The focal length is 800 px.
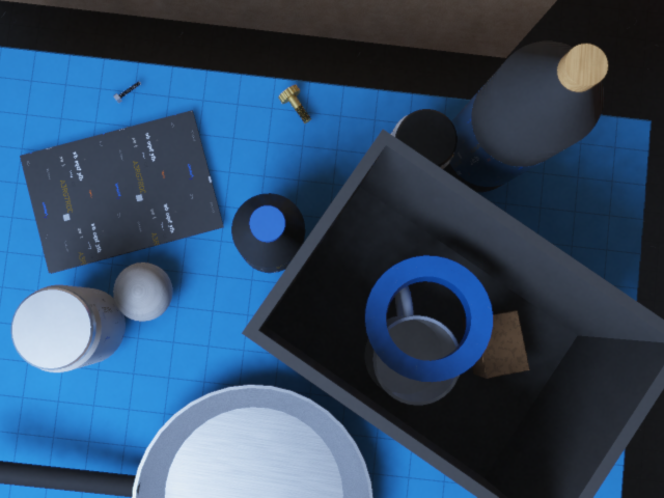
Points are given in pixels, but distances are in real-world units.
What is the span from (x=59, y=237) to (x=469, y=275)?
0.427 m

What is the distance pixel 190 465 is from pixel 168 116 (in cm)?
37.0

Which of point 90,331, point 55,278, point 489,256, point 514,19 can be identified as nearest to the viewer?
point 90,331

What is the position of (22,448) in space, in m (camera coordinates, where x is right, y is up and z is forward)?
(-0.325, -0.210, 0.826)

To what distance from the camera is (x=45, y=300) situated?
0.703 m

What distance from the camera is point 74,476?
775 mm

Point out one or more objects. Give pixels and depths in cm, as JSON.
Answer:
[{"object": "jar", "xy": [66, 328], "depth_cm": 70.3}, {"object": "ball", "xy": [142, 292], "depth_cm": 78.7}, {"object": "bottle", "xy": [528, 112], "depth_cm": 62.3}]

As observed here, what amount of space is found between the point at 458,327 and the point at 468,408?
0.086m

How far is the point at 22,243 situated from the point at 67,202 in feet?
0.218

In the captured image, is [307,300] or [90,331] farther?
[307,300]

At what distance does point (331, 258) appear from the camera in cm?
85.9

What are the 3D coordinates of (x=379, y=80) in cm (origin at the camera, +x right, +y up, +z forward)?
(9.4, 33.6, 160.6)

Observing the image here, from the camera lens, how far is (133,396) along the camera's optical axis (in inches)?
32.96

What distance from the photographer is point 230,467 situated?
2.736 feet

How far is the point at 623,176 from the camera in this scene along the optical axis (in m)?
0.888

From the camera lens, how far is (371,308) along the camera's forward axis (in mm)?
732

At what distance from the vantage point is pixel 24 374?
0.832 meters

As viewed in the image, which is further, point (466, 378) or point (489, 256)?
point (466, 378)
